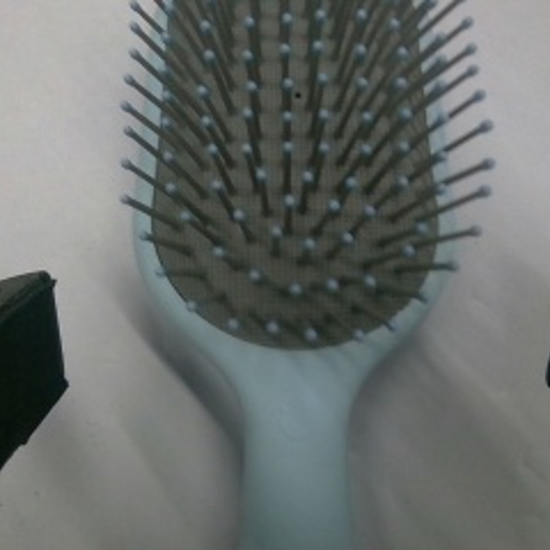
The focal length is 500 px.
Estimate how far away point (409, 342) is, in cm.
11.9
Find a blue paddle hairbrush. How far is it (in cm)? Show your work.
Pixel: (294, 200)
Edge pixels: (143, 274), (448, 274)
Size in pixels = 448 - 143 = 305 px
Real size ≈ 6.3 cm
Depth = focal length × real size / size in pixels = 500 × 6.3 / 305 = 10.3 cm
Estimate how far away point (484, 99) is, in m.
0.137
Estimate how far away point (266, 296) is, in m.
0.098
